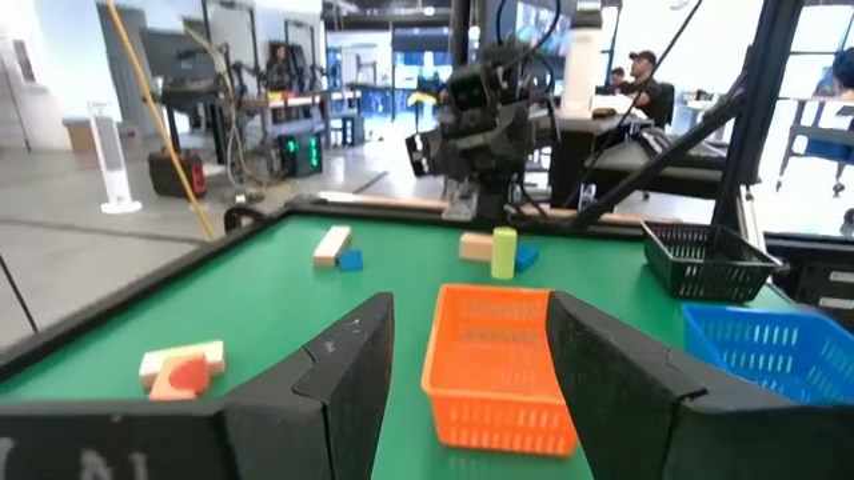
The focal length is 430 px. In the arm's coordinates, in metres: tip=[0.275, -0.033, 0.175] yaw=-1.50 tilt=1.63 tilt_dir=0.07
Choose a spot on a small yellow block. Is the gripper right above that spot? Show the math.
Small yellow block: at (502, 234)
Going straight down, the gripper lands: below the picture
Gap right in the picture ≈ 0.078 m
Gap up in the picture ≈ 0.409 m
Picture right, in the arm's axes = (cos(yaw), sin(yaw)) = (cos(-1.50), sin(-1.50)) = (0.071, -0.997)
Picture up, in the arm's axes = (-sin(yaw), cos(yaw)) = (0.997, 0.071)
Move = gap right · picture right + gap up · picture up = 0.078 · (0.071, -0.997) + 0.409 · (0.997, 0.071) = (0.413, -0.049) m
Goal = tip + move = (0.275, -0.033) + (0.413, -0.049) = (0.688, -0.082) m
Length of the move = √(0.413² + (-0.049)²) = 0.416 m
Lined up (within 0.02 m)? 0.416 ≥ 0.02, so no
